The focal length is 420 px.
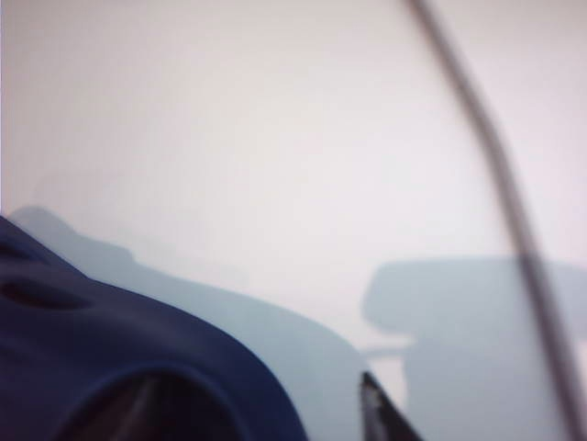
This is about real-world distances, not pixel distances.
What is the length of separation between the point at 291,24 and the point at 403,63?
90 mm

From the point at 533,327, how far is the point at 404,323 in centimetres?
4.4

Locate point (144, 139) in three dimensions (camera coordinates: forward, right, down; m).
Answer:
(0.294, -0.108, -0.056)

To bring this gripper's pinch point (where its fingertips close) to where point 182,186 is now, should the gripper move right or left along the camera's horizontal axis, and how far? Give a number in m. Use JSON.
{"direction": "left", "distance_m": 0.063}

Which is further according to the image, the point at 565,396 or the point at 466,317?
the point at 466,317

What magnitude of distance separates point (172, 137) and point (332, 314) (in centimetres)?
17.0

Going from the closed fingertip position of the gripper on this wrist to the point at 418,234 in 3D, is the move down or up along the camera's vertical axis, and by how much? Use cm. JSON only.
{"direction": "up", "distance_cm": 3.1}

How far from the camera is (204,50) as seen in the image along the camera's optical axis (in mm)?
299

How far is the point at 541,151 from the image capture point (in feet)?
0.528

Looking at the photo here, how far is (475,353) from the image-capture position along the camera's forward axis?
0.147 metres

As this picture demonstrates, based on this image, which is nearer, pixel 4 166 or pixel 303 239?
pixel 303 239

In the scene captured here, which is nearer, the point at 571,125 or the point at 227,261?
the point at 571,125

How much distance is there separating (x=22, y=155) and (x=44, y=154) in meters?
0.037

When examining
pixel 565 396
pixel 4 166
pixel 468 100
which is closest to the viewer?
pixel 565 396

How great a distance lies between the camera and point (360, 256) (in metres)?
0.182

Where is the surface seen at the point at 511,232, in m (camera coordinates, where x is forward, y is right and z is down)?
(0.156, 0.079, 0.005)

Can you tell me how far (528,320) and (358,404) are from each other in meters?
0.069

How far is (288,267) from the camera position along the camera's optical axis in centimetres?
19.8

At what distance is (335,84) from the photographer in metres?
0.226

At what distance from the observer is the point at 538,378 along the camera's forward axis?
0.446 ft

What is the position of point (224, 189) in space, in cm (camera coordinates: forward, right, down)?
(23.8, -4.3, -1.7)

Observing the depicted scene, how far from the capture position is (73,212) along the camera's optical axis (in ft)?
0.994

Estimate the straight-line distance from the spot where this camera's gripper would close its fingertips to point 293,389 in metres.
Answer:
0.086

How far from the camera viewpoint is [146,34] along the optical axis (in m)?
0.349

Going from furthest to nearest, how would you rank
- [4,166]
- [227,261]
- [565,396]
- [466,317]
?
[4,166] → [227,261] → [466,317] → [565,396]

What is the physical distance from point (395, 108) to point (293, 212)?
0.231 ft

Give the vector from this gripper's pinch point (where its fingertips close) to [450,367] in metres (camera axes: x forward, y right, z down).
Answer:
(0.054, 0.063, 0.016)
